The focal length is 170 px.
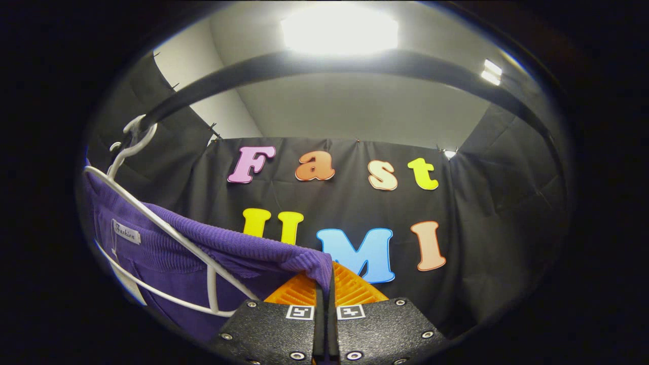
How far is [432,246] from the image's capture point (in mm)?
606

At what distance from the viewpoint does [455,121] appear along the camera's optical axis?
5.984 feet

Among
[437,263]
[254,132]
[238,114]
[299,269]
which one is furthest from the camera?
[254,132]

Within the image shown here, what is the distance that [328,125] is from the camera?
247.5 cm

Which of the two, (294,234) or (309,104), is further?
(309,104)

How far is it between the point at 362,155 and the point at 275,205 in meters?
0.624

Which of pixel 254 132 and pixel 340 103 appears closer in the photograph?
pixel 340 103

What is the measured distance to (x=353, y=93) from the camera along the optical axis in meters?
1.836

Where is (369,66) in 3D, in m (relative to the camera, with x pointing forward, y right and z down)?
(1.314, 0.499, -1.542)

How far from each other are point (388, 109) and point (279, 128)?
1818 mm

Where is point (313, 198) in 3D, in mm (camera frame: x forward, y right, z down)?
(814, -62, 71)

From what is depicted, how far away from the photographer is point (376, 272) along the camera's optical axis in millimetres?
569

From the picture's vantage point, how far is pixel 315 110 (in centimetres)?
219.4

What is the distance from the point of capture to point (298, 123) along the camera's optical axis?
8.128 ft

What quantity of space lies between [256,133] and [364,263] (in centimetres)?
284.1

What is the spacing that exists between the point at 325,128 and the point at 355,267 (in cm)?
243.1

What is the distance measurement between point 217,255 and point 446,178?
1.156 m

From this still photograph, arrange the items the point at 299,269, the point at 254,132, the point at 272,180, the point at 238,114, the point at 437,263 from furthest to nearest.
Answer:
the point at 254,132 → the point at 238,114 → the point at 272,180 → the point at 437,263 → the point at 299,269

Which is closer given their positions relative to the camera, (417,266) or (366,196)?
(417,266)

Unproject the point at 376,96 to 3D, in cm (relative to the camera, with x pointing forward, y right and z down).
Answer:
(182.0, 69.3, -138.1)

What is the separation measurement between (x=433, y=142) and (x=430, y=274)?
277.2cm

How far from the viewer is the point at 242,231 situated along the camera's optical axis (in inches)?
27.48

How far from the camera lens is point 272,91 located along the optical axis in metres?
1.842
